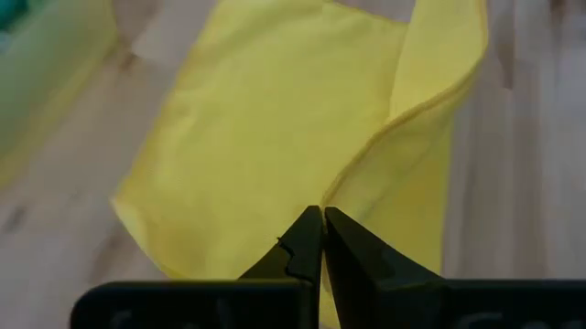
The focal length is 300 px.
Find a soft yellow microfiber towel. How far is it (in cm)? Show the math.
Pixel: (322, 87)
Opposite edges: (147, 139), (449, 139)
Apparent size = 449 - 147 = 302 px
True size ≈ 25.1 cm
Distance = focal length * true size / apparent size = 300 * 25.1 / 302 = 24.9 cm
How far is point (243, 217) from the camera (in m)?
0.212
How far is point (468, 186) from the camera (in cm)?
24.6
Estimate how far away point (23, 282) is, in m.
0.179
